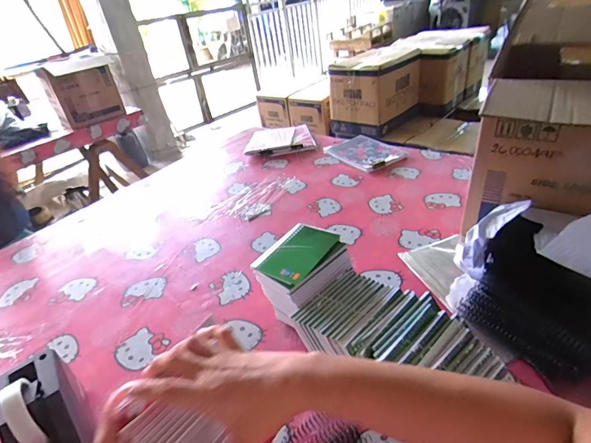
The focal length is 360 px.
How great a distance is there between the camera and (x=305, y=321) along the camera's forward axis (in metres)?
0.511

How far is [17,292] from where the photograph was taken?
29.53 inches

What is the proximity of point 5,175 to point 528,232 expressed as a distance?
67.86 inches

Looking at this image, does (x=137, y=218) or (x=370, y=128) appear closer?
(x=137, y=218)

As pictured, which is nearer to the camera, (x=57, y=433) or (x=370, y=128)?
(x=57, y=433)

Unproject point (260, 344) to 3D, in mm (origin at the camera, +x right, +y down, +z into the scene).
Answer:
(-54, 191, 565)

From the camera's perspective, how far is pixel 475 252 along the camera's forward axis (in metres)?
0.593

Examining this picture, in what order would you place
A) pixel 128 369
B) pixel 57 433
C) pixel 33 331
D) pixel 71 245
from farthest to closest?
pixel 71 245 → pixel 33 331 → pixel 128 369 → pixel 57 433

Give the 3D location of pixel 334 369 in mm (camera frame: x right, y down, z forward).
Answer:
(33, 123, 301)

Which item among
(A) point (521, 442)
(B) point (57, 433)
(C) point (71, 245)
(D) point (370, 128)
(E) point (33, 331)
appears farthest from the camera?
(D) point (370, 128)

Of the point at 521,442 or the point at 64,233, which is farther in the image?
the point at 64,233

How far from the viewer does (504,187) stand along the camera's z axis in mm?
620

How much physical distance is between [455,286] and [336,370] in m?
0.405

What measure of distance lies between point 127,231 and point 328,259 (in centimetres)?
58.5

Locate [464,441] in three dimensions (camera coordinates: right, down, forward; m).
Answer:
(0.132, 0.172, 0.284)

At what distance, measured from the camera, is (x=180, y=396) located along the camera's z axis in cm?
29.8

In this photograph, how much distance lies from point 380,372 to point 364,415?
36 mm

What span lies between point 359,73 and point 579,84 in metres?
1.432

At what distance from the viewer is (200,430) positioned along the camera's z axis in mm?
316

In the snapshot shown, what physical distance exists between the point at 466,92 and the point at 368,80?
0.844 metres

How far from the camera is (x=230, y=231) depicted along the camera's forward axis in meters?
0.843

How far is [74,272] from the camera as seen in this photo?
78.9 cm

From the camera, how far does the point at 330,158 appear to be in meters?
1.111
